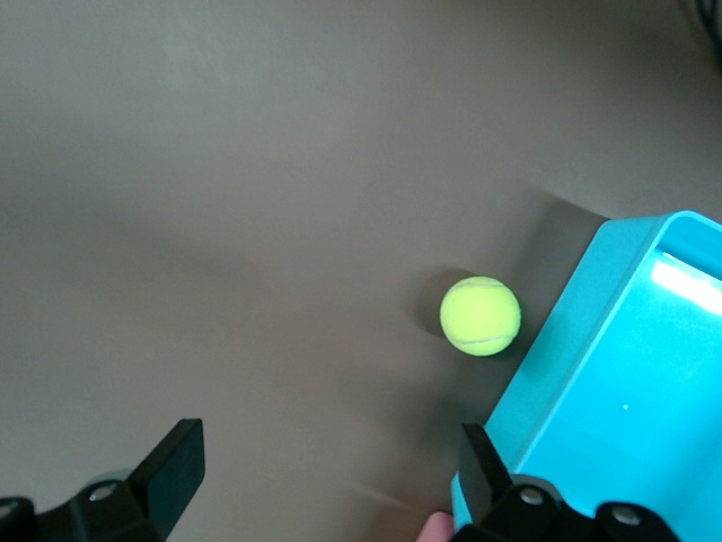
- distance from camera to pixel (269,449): 438 mm
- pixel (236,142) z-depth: 390 mm
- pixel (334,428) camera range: 432 mm
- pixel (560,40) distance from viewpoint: 367 mm
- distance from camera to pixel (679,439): 422 mm
